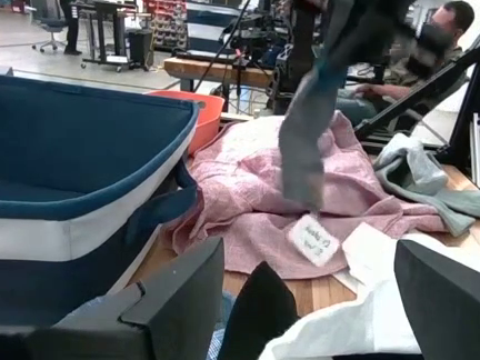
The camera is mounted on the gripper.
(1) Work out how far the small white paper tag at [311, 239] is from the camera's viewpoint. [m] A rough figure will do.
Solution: 0.42 m
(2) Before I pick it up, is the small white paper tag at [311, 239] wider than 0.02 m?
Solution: yes
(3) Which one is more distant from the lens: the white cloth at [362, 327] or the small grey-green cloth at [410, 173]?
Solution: the small grey-green cloth
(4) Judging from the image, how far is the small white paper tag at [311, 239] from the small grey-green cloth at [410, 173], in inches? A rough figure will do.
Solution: 10 in
